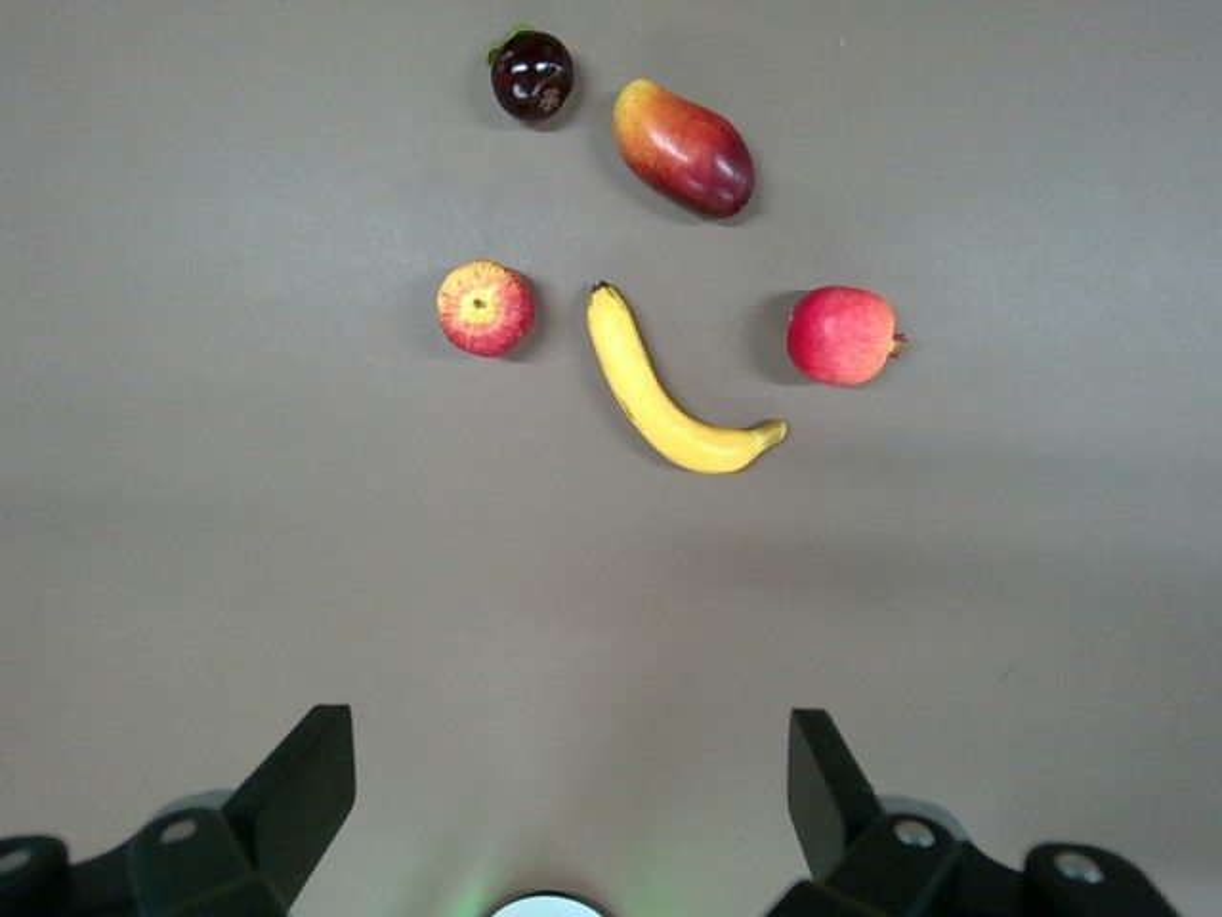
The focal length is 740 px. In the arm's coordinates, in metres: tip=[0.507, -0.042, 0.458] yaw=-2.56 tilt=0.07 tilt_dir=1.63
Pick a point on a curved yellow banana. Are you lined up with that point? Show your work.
Curved yellow banana: pixel (697, 447)
Spot straight below the gripper: (623, 459)
Error right in the picture ≈ 0.060 m
Error up in the picture ≈ 0.013 m
Picture right, in the arm's axes = (cos(yaw), sin(yaw)) = (cos(-2.56), sin(-2.56)) = (-0.836, -0.549)
Picture up, in the arm's axes = (-sin(yaw), cos(yaw)) = (0.549, -0.836)
Move = error right × picture right + error up × picture up = 0.060 × (-0.836, -0.549) + 0.013 × (0.549, -0.836) = (-0.043, -0.044) m
Target = tip + move = (0.507, -0.042) + (-0.043, -0.044) = (0.464, -0.086) m
Distance to move = √((-0.043)² + (-0.044)²) = 0.062 m
Lined up (within 0.02 m)? 0.062 ≥ 0.02, so no
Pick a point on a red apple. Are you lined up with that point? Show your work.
Red apple: pixel (485, 304)
Spot straight below the gripper: (623, 459)
Error right in the picture ≈ -0.097 m
Error up in the picture ≈ 0.126 m
Picture right, in the arm's axes = (cos(yaw), sin(yaw)) = (cos(-2.56), sin(-2.56)) = (-0.836, -0.549)
Picture up, in the arm's axes = (-sin(yaw), cos(yaw)) = (0.549, -0.836)
Move = error right × picture right + error up × picture up = -0.097 × (-0.836, -0.549) + 0.126 × (0.549, -0.836) = (0.150, -0.052) m
Target = tip + move = (0.507, -0.042) + (0.150, -0.052) = (0.657, -0.094) m
Distance to move = √(0.150² + (-0.052)²) = 0.159 m
Lined up (within 0.02 m)? 0.159 ≥ 0.02, so no
